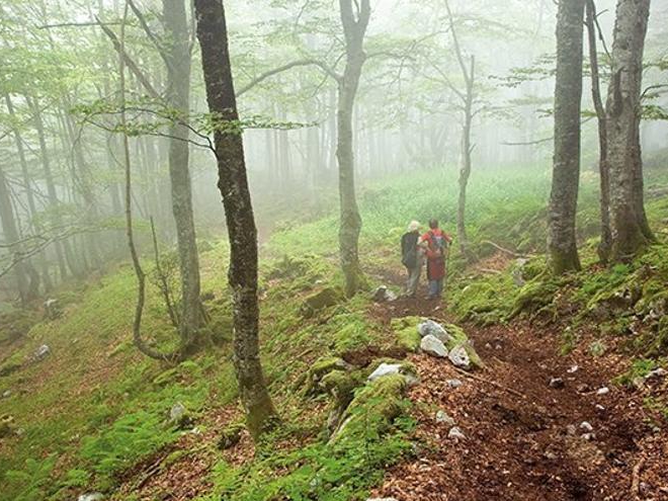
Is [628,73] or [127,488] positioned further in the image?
[628,73]

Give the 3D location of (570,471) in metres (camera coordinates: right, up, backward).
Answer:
(2.13, -1.99, -4.24)

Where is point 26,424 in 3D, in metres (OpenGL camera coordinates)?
(-6.81, -3.86, -10.70)

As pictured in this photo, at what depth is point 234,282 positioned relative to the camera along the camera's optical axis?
5.69m

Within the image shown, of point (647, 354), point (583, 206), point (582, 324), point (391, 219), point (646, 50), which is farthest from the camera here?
point (646, 50)

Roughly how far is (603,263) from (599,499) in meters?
6.13

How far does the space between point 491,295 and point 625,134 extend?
4072mm

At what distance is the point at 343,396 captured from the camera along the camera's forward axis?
580 centimetres

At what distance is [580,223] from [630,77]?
7.05 meters

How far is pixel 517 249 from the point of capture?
14.8 metres

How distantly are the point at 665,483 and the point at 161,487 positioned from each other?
17.4 ft

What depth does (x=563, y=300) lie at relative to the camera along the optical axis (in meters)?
8.41

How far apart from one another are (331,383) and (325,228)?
58.7 ft

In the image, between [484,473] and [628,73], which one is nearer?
[484,473]

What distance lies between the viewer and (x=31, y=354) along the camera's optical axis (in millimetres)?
15727

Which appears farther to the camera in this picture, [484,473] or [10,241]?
[10,241]

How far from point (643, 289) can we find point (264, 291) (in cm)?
1069

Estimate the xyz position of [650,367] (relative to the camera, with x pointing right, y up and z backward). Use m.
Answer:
(3.80, -1.41, -5.65)

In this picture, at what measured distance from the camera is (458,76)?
1260 inches

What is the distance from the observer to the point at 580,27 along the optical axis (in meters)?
9.30

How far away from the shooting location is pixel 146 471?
6.57 metres

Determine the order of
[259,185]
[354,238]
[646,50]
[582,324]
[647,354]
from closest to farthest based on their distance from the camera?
[647,354], [582,324], [354,238], [646,50], [259,185]

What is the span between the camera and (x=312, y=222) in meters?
27.3
